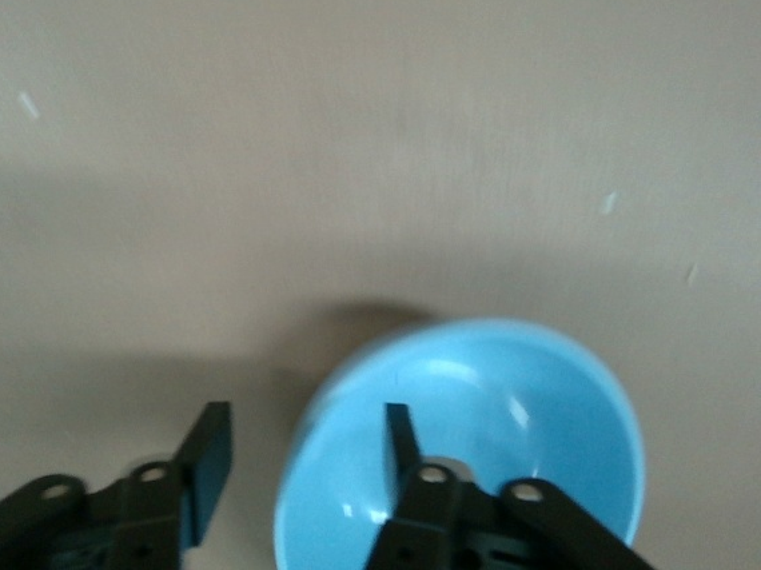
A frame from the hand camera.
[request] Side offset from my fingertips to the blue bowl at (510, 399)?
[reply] right: 80 millimeters
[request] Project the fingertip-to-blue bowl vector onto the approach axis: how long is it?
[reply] approximately 43 millimeters
